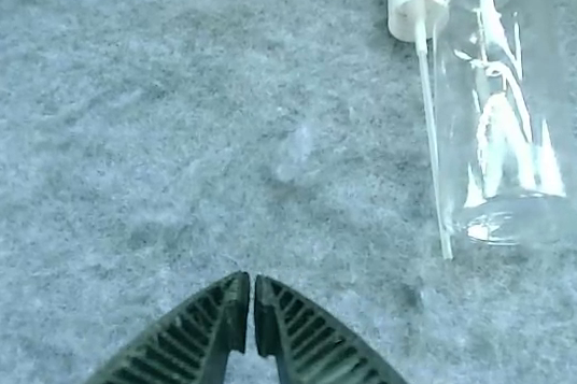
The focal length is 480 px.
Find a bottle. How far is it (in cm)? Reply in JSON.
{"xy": [504, 123], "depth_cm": 18.9}
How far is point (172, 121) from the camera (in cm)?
19.1
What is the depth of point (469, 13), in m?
0.21
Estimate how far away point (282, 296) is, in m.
0.12
